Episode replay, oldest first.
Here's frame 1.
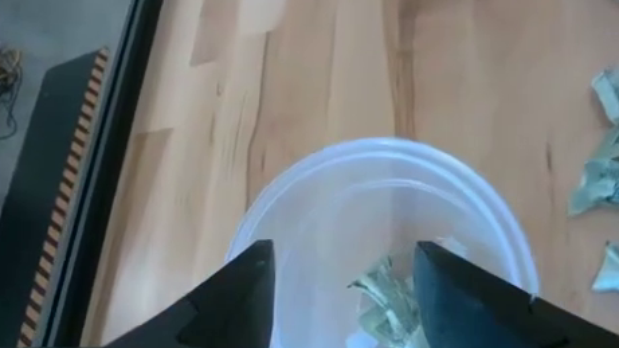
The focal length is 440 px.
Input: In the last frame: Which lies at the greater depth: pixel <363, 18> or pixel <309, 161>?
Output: My answer is pixel <363, 18>.
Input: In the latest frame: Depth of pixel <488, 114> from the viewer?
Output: The camera is 224 mm from pixel <488, 114>.
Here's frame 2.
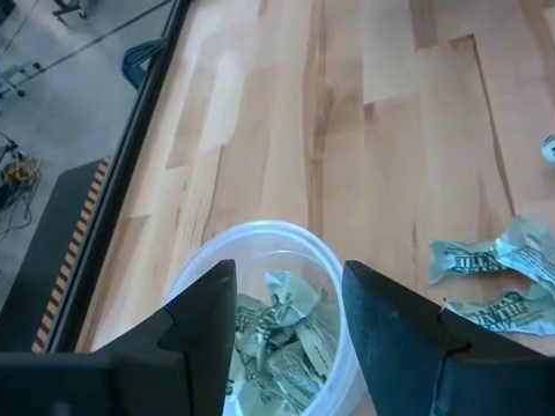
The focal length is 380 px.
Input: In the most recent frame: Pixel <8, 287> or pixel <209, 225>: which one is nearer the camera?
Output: Pretty sure it's pixel <209, 225>.
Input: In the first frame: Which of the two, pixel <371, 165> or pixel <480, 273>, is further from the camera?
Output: Pixel <371, 165>.
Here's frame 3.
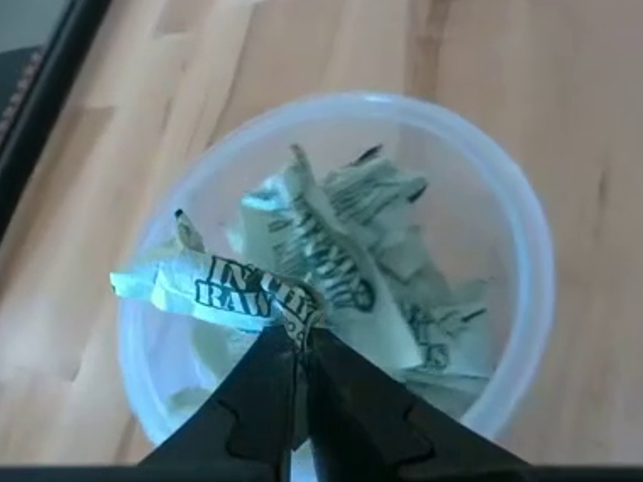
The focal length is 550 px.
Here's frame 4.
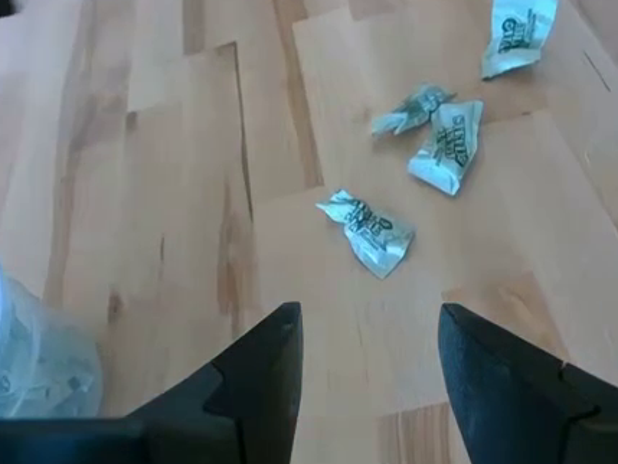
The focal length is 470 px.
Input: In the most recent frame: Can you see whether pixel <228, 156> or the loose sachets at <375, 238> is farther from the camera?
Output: Pixel <228, 156> is the farther one.
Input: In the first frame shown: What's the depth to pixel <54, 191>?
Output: Looks like 1834 mm.
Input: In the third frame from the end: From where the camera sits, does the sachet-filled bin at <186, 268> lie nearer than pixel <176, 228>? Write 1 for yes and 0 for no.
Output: 1
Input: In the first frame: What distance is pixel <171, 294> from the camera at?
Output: 281 mm.
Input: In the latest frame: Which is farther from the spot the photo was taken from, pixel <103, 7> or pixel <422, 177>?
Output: I think pixel <103, 7>.
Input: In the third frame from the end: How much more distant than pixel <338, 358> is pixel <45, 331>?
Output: Approximately 1512 mm.
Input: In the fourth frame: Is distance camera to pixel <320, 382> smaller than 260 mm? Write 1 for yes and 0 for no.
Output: 1
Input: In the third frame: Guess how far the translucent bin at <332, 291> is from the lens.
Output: Looks like 126 mm.
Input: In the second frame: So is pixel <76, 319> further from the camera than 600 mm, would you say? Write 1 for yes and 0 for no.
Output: 0
